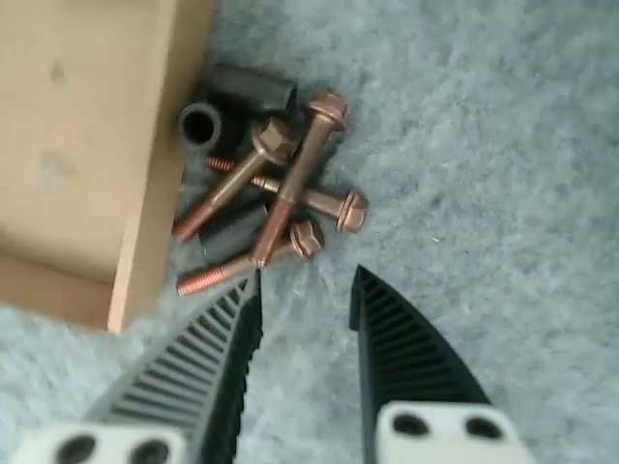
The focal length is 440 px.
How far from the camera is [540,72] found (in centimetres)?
16.6

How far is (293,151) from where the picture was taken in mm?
180

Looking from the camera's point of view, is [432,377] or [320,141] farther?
[320,141]

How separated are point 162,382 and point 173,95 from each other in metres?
0.12

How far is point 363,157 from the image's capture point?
18.6 cm

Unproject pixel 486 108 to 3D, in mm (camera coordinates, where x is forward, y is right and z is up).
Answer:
(175, 71, 51)

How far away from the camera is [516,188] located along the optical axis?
18.0 centimetres

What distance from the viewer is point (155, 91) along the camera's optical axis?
0.16 metres

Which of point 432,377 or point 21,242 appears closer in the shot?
point 432,377

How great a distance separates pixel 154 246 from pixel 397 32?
0.443ft

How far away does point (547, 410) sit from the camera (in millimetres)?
195

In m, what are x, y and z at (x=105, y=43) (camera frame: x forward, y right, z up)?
(0.193, -0.089, 0.085)

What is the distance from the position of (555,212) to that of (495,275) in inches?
1.38

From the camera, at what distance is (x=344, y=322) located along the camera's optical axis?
200mm

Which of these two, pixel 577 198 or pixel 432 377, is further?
pixel 577 198

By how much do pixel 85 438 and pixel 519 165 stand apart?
174 millimetres

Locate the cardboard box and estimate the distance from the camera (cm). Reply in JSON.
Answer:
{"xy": [156, 194], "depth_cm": 17.9}

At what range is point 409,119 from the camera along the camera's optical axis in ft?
0.59
